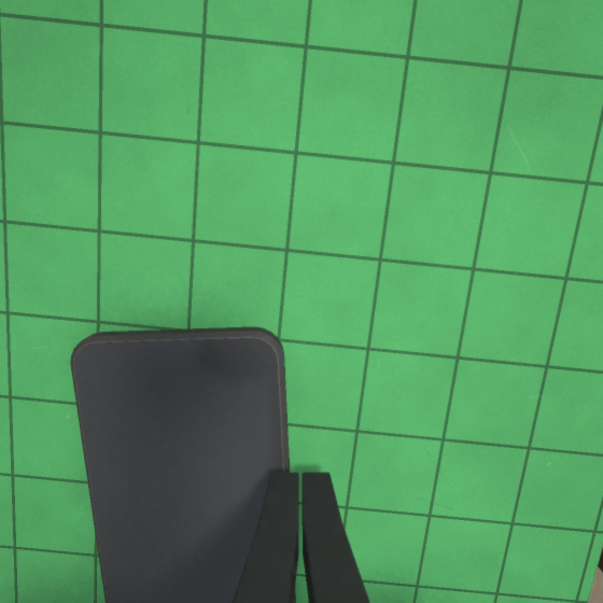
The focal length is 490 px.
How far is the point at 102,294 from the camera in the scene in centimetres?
16.6

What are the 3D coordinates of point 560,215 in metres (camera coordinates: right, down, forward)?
(0.083, -0.027, 0.159)

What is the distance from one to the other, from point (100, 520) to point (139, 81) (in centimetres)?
14.9

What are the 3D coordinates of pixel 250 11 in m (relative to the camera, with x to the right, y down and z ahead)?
(-0.015, -0.086, 0.147)

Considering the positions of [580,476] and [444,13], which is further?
[580,476]

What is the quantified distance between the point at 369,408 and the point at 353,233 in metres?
0.062

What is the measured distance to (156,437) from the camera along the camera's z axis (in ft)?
0.552

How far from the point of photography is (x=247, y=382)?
0.537 feet

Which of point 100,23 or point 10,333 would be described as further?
point 10,333

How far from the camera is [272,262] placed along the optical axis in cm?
16.3

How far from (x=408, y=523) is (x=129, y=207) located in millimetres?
150

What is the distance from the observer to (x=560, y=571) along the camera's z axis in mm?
187

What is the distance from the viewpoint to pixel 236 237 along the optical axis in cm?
16.1

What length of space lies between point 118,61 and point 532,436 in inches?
7.27

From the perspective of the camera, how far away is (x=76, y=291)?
166 millimetres

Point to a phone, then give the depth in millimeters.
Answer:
(179, 454), 170 millimeters

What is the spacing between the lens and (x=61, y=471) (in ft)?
0.593
